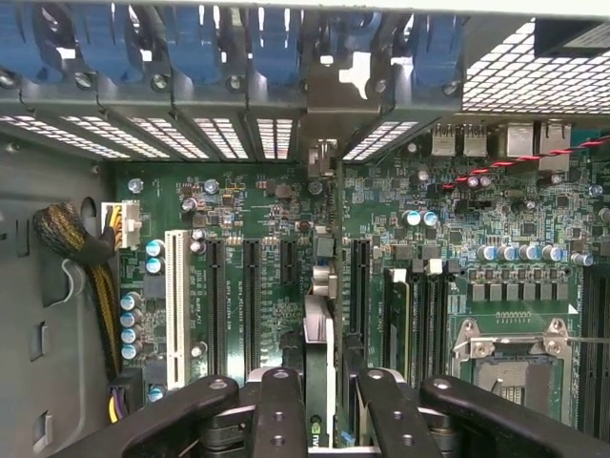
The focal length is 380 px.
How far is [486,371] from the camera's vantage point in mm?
223

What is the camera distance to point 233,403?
97 mm

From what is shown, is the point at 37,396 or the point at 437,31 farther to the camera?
the point at 37,396

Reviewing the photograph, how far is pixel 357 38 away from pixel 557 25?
45 mm

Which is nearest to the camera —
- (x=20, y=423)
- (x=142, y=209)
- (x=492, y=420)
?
(x=492, y=420)

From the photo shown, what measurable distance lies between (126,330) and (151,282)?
2.9 cm

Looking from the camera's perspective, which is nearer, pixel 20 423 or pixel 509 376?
pixel 20 423

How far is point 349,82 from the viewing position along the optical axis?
10.7 cm

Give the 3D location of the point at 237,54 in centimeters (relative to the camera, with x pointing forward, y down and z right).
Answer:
(10.0, -4.8, -1.8)

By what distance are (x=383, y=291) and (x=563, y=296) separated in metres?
0.109

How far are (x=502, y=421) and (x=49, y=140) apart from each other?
0.555ft

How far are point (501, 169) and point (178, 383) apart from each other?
0.219m

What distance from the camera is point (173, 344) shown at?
0.655 feet

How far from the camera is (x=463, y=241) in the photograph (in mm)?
221

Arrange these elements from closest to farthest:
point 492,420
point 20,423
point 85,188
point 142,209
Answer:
point 492,420, point 20,423, point 85,188, point 142,209

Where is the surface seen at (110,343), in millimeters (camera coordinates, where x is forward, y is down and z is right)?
(203, 60, -106)

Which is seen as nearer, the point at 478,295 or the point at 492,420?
the point at 492,420

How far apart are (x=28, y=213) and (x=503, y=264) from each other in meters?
0.242

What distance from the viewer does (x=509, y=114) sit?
0.593 feet

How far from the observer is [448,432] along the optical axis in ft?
0.311

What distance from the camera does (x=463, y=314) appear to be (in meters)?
0.223

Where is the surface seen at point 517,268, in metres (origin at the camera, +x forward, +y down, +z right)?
(0.224, 0.021, 0.128)

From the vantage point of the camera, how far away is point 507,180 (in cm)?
22.1
